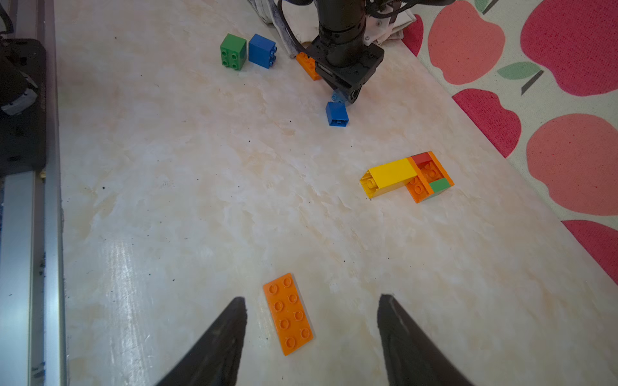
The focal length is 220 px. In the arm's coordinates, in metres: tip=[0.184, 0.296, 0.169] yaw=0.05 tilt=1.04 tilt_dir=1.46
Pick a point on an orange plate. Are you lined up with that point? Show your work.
Orange plate: at (288, 314)
Where the gripper would land, going straight down: (273, 321)
Error right in the picture ≈ 0.014 m
Error up in the picture ≈ 0.006 m
Picture right, in the arm's axes = (cos(yaw), sin(yaw)) = (cos(0.05), sin(0.05)) = (0.999, 0.050)
Picture up, in the arm's axes = (-sin(yaw), cos(yaw)) = (-0.050, 0.999)
Move = error right * picture right + error up * picture up = 0.014 * (0.999, 0.050) + 0.006 * (-0.050, 0.999) = (0.014, 0.007) m
Goal = tip + move = (0.184, 0.296) + (0.014, 0.007) = (0.198, 0.303) m
Distance to move = sqrt(0.014^2 + 0.007^2) = 0.016 m
Lined up (within 0.02 m)? 0.016 < 0.02, so yes
